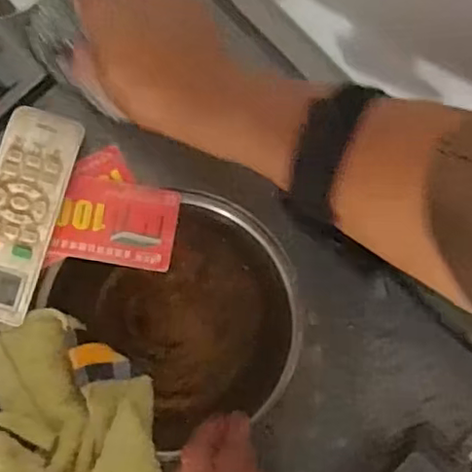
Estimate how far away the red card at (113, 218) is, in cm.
41.8
